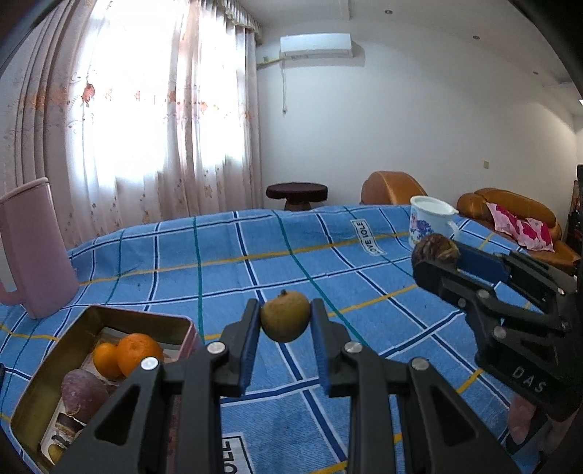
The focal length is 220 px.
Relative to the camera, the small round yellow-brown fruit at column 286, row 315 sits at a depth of 0.11 meters.
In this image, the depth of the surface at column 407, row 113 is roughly 1.86 meters.
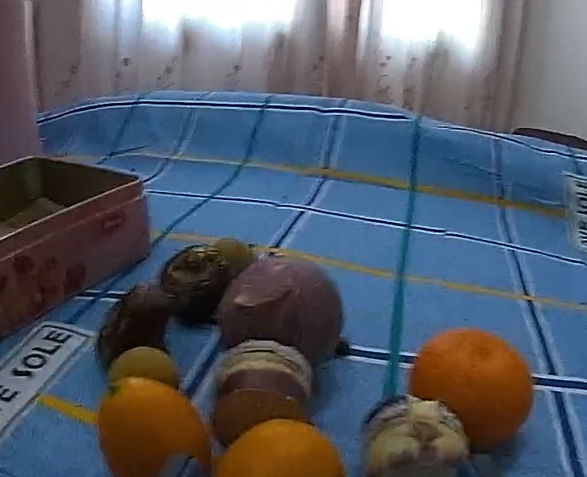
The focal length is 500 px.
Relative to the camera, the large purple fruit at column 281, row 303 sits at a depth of 0.17 meters.
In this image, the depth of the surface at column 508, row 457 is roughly 0.16 meters.
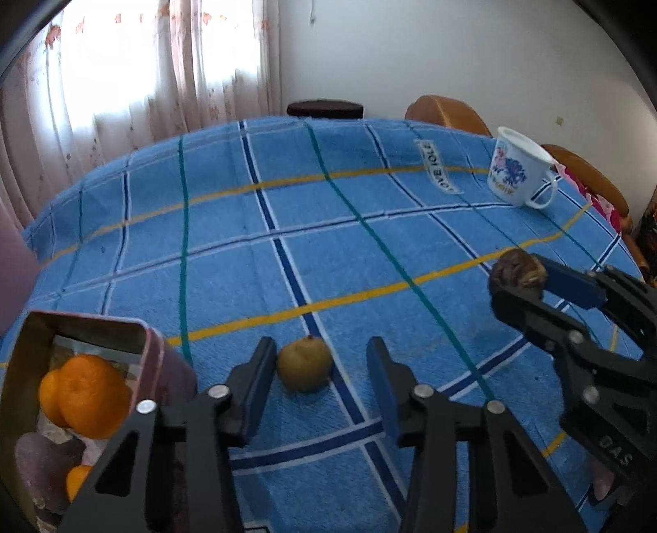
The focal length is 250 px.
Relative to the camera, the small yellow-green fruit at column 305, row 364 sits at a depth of 0.11 meters.
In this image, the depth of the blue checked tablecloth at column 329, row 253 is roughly 0.19 meters.
